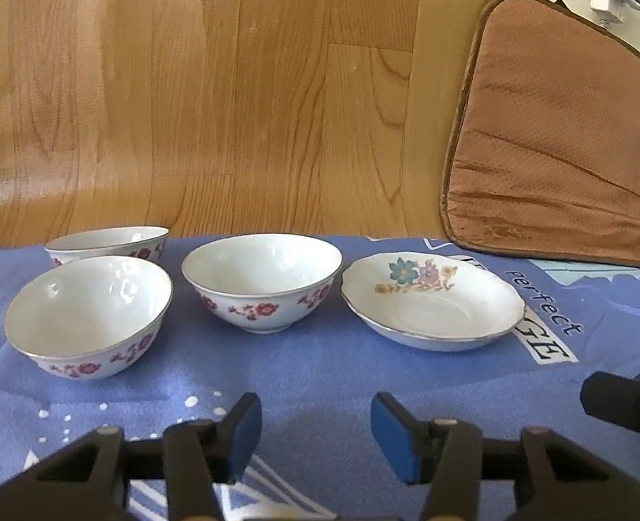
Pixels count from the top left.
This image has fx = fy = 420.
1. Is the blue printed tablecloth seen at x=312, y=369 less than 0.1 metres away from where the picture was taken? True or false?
false
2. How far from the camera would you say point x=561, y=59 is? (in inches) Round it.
I'd estimate 15 inches.
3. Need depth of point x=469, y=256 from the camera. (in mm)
About 373 millimetres from the camera.
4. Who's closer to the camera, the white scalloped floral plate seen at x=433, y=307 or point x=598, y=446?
Point x=598, y=446 is nearer the lens.
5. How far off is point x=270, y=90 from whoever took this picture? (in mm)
I'd say 397 millimetres.
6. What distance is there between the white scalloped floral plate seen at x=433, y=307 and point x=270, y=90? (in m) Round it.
About 0.27 metres, straight-line.
